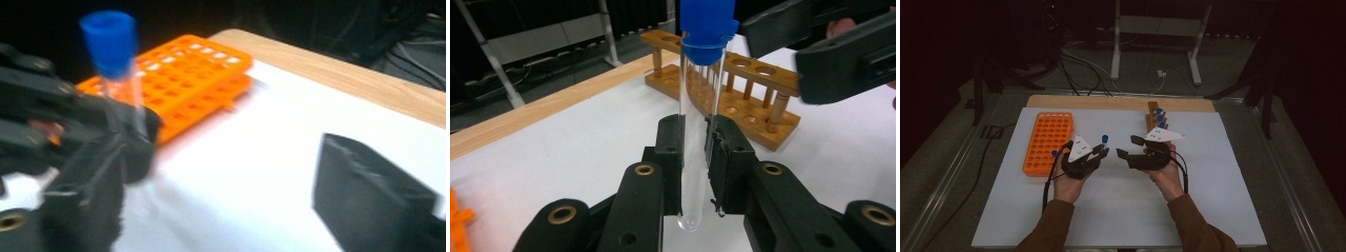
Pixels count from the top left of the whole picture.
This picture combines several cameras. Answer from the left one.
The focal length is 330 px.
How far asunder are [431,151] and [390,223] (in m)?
0.290

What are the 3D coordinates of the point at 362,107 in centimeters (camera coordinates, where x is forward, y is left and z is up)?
(37.6, -14.9, 2.0)

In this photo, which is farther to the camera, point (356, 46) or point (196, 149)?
point (356, 46)

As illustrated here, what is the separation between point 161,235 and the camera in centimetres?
26.2

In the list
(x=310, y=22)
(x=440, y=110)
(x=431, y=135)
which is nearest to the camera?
(x=431, y=135)

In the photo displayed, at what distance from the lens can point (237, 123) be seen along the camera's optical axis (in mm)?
371

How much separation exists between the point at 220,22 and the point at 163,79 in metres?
1.338

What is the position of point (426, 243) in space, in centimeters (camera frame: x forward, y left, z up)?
(7.0, -4.1, -2.4)

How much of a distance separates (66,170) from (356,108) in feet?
1.154

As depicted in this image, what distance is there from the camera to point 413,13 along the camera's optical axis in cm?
176.5

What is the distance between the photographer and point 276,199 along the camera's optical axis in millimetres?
284

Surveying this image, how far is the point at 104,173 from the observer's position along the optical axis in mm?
75

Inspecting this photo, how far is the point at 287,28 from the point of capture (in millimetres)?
1564

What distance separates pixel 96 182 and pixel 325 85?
0.381 meters

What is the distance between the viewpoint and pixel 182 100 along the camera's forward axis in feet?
1.086

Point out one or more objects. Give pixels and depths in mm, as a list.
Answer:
- tube [114,55]: 106 mm

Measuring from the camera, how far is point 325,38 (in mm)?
1531

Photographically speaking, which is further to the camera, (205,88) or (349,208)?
(205,88)
